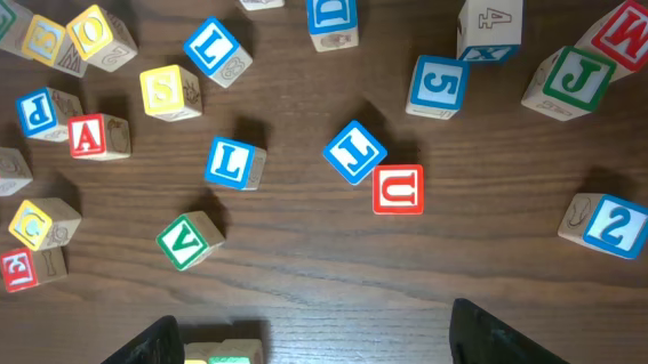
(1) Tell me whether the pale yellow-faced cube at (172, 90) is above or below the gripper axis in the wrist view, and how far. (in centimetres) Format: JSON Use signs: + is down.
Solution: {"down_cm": -3.7}
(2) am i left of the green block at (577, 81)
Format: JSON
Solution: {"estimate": true}
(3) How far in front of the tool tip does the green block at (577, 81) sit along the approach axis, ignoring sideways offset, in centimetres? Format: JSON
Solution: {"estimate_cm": 14.7}
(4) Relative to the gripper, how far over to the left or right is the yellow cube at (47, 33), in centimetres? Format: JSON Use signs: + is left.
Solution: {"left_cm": 18.8}
